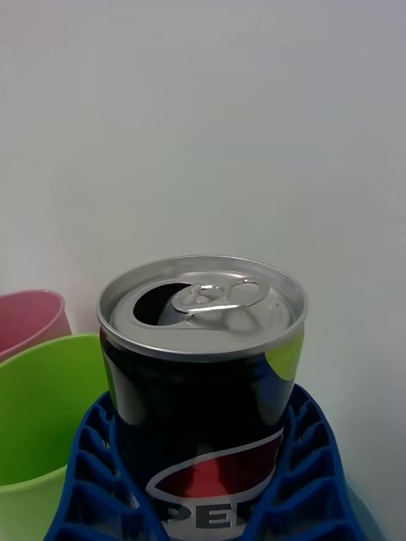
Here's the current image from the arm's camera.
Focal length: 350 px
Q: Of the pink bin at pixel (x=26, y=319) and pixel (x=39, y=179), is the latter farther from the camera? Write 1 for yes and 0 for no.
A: 0
